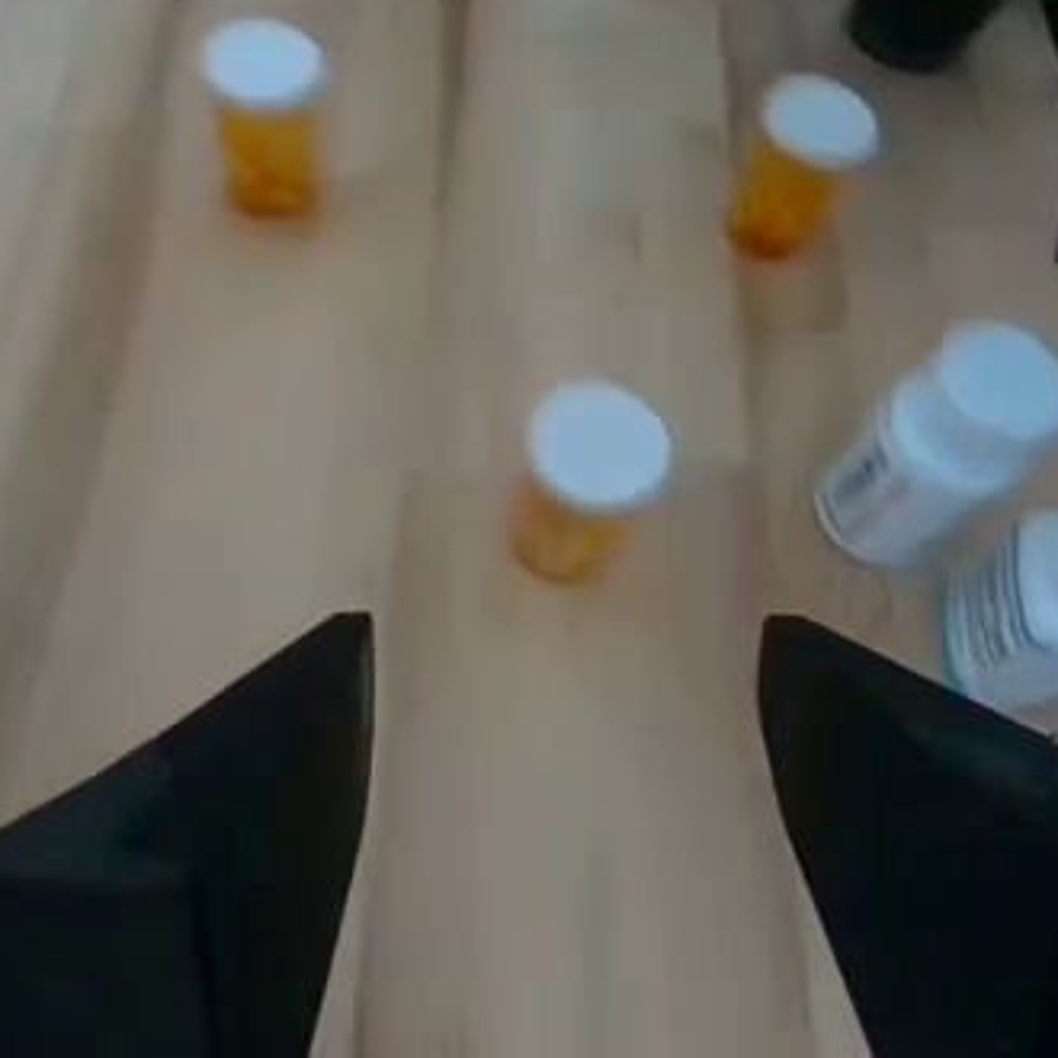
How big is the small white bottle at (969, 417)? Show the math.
Physical size ~ 10.2 cm
Edges: (841, 546), (1043, 344)
Size in the image = sqrt((1043 - 841)**2 + (546 - 344)**2) = 286 px
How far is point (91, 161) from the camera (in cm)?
44.4
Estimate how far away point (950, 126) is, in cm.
53.6
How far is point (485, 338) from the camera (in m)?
0.426
